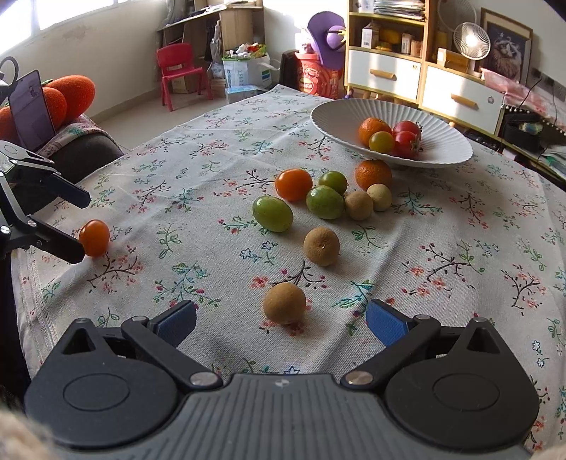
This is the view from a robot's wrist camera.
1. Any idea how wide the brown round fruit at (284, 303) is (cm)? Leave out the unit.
2.4
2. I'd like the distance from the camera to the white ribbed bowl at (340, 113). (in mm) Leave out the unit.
333
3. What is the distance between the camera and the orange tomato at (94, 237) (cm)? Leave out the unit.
19.1
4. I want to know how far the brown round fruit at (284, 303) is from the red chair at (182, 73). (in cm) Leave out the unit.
197.6
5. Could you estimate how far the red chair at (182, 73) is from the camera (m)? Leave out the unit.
1.514
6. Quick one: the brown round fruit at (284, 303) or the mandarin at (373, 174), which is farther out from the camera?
mandarin
